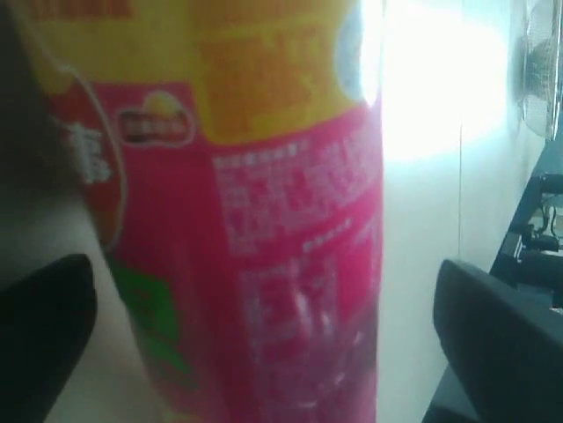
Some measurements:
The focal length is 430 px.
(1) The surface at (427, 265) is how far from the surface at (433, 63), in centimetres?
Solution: roughly 19.1 centimeters
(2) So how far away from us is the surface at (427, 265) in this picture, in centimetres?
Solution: roughly 42.7 centimeters
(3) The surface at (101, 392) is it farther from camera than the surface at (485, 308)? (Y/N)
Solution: Y
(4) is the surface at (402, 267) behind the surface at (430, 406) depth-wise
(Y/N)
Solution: N
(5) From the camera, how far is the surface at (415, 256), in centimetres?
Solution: roughly 39.5 centimeters
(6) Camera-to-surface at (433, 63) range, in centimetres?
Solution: roughly 39.7 centimeters
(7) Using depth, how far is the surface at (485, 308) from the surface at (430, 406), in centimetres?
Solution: roughly 44.2 centimeters
